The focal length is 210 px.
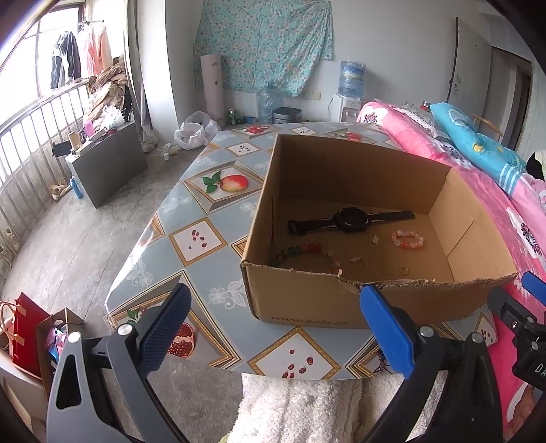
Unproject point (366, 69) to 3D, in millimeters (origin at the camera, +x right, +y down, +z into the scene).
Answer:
(942, -1629, 1508)

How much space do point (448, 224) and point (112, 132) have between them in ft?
5.697

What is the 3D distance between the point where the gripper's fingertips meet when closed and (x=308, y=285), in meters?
0.024

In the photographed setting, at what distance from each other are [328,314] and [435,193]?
306 mm

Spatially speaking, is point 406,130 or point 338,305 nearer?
point 338,305

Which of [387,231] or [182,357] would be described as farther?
[387,231]

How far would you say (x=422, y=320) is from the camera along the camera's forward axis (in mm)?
175

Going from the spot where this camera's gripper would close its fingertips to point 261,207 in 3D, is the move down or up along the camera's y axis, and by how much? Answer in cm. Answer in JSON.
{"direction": "up", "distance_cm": 5.3}

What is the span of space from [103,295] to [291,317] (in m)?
0.963

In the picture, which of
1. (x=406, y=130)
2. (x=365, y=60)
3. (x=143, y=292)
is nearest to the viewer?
(x=143, y=292)

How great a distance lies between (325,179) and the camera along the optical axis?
1.044 feet

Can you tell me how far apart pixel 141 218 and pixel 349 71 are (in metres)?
2.051

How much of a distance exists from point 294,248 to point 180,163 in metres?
1.465

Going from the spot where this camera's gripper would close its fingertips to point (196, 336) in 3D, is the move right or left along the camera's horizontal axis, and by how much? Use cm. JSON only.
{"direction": "left", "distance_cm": 8.4}

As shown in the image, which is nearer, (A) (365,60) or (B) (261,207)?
(B) (261,207)

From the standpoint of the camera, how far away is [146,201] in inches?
44.14

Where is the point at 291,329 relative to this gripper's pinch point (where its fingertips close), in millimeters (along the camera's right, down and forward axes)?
(19, 71, 76)

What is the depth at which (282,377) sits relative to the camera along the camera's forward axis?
17.1cm

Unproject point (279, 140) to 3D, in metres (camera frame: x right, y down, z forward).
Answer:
(0.008, -0.125, 0.274)

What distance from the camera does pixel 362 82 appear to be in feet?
4.962

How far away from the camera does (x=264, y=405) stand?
0.171 meters

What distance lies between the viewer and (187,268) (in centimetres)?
25.6

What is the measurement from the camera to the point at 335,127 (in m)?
0.618

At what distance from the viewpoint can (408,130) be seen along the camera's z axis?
22.92 inches

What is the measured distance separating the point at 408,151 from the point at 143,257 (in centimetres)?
76.4

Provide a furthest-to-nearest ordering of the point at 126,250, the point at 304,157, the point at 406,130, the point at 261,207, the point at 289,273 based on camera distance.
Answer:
the point at 126,250 → the point at 406,130 → the point at 304,157 → the point at 261,207 → the point at 289,273

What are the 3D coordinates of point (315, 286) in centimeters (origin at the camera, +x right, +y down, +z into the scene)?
(2.8, 3.8, 13.5)
